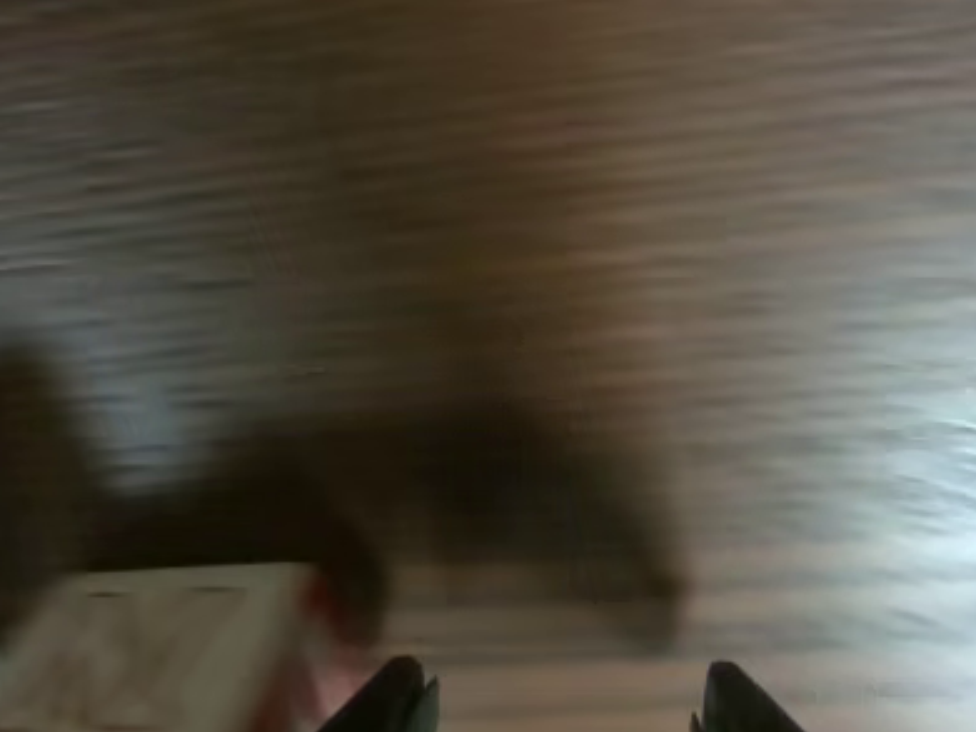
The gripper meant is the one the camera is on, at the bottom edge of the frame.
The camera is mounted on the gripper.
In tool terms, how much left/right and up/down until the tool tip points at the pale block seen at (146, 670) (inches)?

Left by 1.7 in, up by 0.4 in

